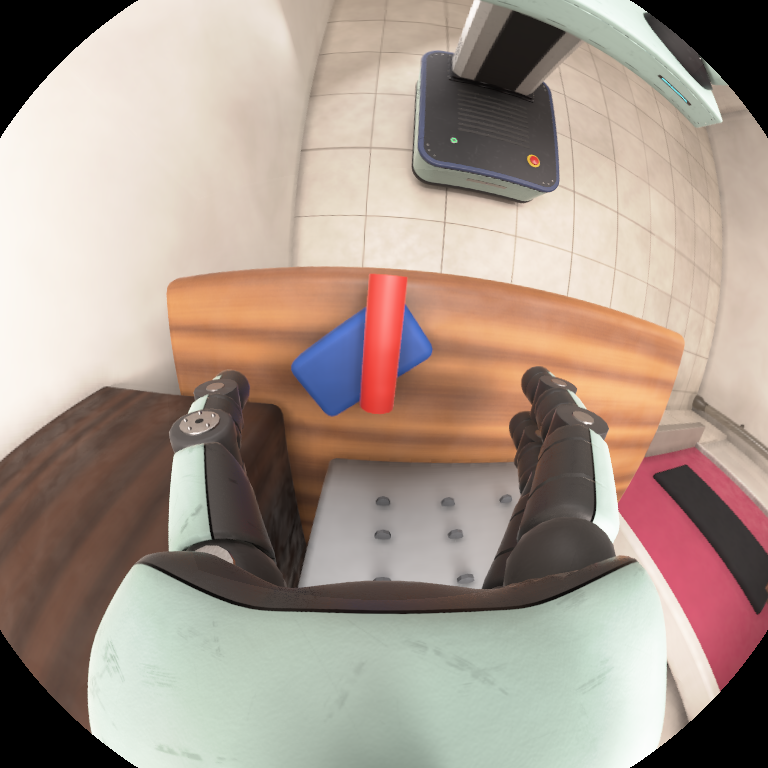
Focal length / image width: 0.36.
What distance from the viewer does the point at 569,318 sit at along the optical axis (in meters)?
0.21

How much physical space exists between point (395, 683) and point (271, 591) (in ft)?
0.08

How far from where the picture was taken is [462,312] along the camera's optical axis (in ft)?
0.70

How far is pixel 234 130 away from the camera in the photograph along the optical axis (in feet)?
1.21

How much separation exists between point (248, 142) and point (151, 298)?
1.614 feet

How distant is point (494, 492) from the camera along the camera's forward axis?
8.93 inches

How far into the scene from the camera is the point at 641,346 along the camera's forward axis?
0.22 m

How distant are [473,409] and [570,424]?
0.17 metres

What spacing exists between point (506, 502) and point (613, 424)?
0.634ft

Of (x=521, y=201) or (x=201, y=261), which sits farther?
(x=521, y=201)

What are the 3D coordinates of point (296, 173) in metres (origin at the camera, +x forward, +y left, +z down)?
(0.804, 0.337, -0.810)

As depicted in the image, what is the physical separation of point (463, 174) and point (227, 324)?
83.7 centimetres

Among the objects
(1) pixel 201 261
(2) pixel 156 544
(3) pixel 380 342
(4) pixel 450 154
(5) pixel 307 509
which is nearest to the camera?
(2) pixel 156 544

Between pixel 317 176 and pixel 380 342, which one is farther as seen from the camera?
pixel 317 176

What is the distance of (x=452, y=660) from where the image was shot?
16 millimetres

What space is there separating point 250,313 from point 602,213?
149.5cm

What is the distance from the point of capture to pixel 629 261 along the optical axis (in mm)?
898

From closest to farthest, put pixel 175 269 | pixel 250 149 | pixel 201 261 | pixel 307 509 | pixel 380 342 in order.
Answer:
pixel 380 342 < pixel 307 509 < pixel 175 269 < pixel 201 261 < pixel 250 149

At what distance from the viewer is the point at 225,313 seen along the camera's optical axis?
0.699 ft

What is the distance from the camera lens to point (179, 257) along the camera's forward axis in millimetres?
355

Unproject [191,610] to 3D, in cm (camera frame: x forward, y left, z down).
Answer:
(2.1, 2.6, 3.0)

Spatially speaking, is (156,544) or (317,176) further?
(317,176)

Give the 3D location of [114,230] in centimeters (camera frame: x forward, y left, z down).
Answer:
(19.6, 35.9, -20.4)
